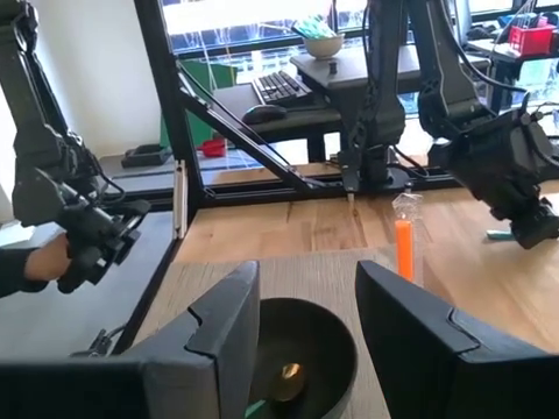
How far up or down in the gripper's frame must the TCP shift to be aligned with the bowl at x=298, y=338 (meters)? 0.210 down
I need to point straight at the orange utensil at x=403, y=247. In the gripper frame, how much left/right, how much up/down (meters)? 0.049 to the right, then 0.024 down
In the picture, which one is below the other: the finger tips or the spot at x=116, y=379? the spot at x=116, y=379
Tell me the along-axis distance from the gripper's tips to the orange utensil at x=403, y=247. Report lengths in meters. 0.067
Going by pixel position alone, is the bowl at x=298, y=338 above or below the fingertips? below
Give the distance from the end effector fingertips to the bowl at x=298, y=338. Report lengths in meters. 0.312
